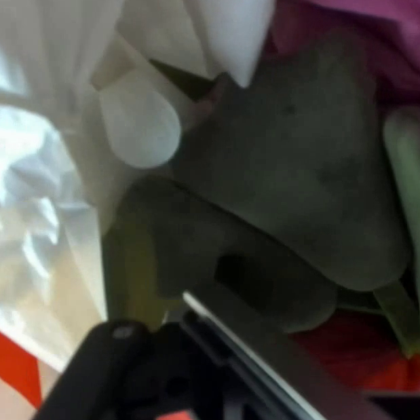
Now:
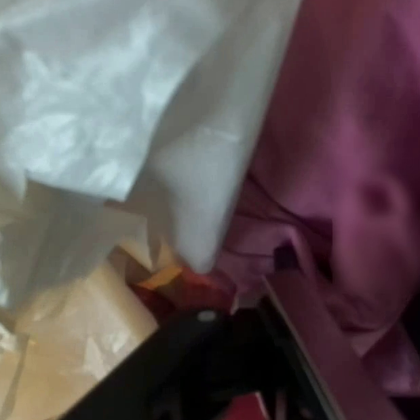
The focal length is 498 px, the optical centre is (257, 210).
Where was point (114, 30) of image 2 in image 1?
out of view
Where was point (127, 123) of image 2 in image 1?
out of view
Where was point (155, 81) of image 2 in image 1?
out of view
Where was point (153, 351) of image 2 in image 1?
on the gripper
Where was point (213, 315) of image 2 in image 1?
on the gripper
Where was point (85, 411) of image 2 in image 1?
on the gripper
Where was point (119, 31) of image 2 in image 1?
out of view
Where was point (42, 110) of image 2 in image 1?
out of view
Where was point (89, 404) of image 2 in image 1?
on the gripper
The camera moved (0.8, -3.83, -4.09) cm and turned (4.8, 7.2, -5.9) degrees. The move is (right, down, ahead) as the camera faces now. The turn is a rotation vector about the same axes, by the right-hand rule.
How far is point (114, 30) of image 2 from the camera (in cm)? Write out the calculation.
Same point in image 1: out of view, so can't triangulate
Estimated depth: about 11.1 cm
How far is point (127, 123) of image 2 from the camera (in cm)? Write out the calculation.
Same point in image 1: out of view, so can't triangulate
Estimated depth: about 11.9 cm
